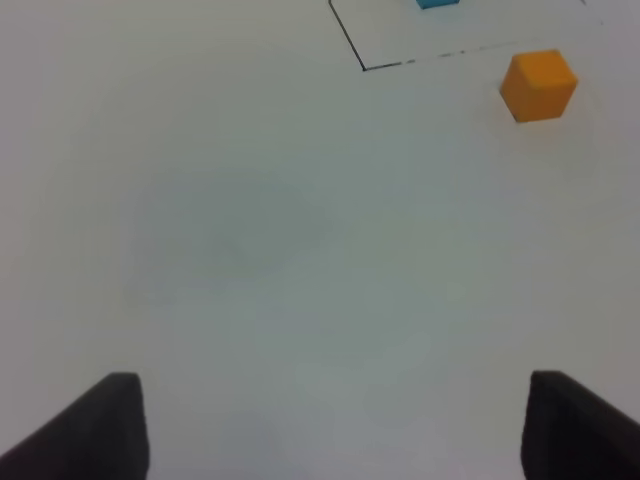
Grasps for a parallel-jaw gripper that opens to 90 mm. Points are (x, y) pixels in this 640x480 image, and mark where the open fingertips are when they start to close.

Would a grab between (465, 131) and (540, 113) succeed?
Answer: No

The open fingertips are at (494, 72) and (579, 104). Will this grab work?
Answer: Yes

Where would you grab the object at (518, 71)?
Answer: [[489, 86], [576, 112]]

